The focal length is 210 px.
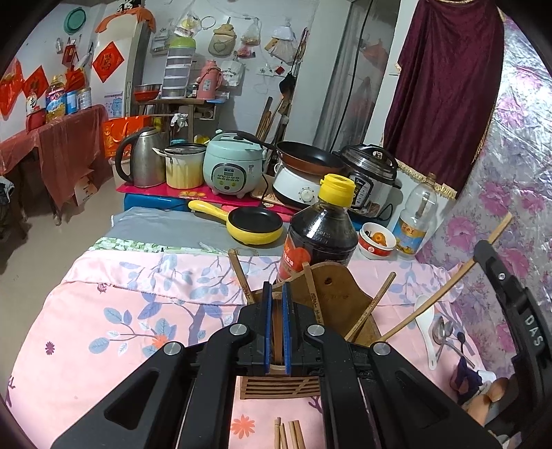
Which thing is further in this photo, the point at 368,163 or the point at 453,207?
the point at 368,163

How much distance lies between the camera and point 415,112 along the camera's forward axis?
63.8cm

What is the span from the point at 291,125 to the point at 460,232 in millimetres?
1779

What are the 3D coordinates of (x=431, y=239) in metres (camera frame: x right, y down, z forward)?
(0.530, 0.016, 0.589)

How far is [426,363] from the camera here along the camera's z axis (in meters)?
0.283

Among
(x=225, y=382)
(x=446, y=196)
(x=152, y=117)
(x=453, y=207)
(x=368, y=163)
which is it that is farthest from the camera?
(x=152, y=117)

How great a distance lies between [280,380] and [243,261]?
288mm

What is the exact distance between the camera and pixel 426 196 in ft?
1.815

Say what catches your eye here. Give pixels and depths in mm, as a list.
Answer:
- yellow pan [254, 224]: 548 mm
- dark sauce bottle [321, 235]: 198 mm
- wooden utensil holder [331, 297]: 207 mm

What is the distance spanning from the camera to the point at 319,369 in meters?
0.065

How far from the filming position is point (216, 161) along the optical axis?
25.31 inches

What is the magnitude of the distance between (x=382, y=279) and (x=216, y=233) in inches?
17.67

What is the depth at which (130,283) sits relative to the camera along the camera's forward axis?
1.076ft

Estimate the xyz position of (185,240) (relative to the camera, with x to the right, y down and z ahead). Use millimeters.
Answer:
(-231, 13, 503)

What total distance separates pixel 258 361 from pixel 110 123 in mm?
1969

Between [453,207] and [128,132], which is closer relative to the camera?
[453,207]

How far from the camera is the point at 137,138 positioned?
593 millimetres

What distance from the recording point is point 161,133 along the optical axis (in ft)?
2.162
